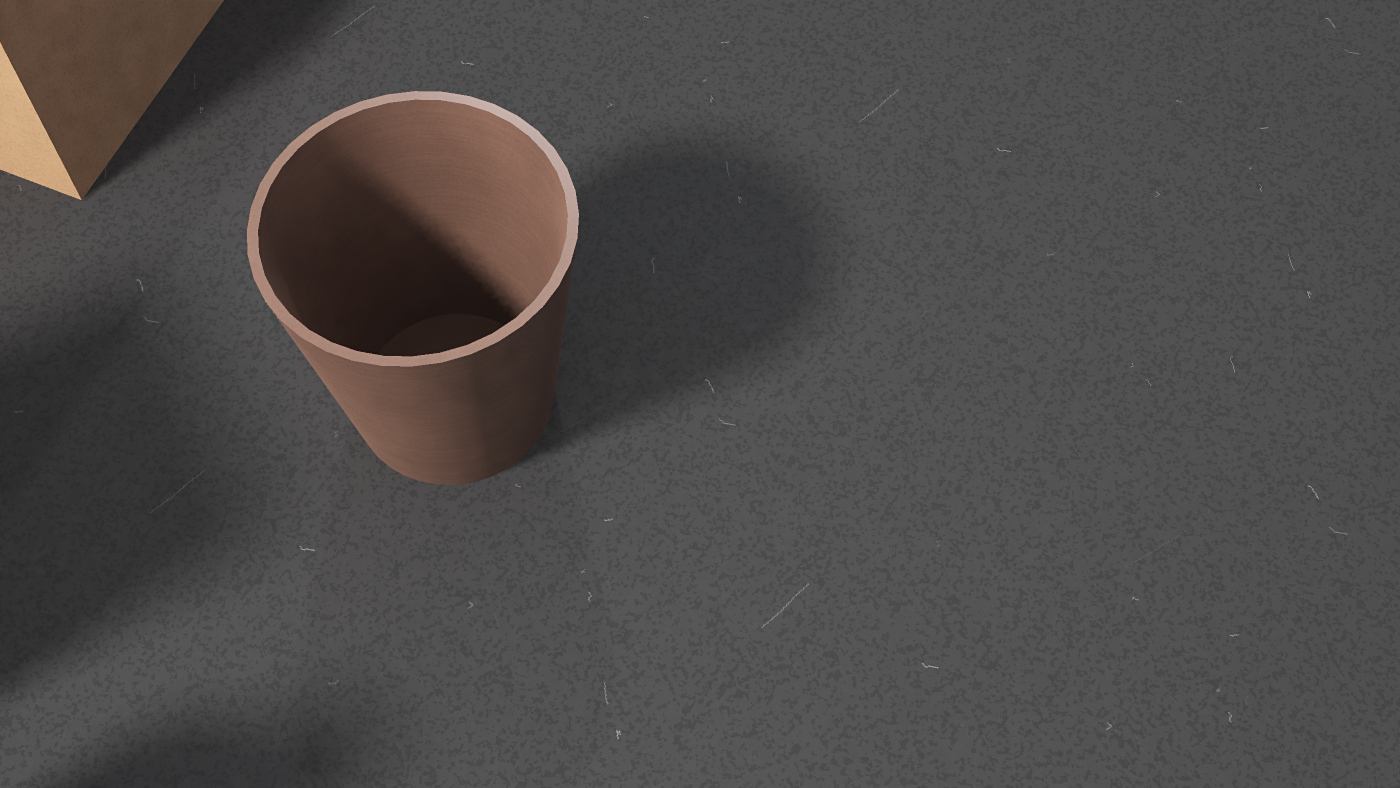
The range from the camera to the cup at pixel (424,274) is 56 centimeters.
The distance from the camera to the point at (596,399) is 57 centimeters.
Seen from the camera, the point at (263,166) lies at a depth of 61 centimeters.
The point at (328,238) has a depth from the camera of 53 centimeters.
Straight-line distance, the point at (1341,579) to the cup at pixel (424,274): 30 centimeters.
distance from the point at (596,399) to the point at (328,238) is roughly 10 centimeters
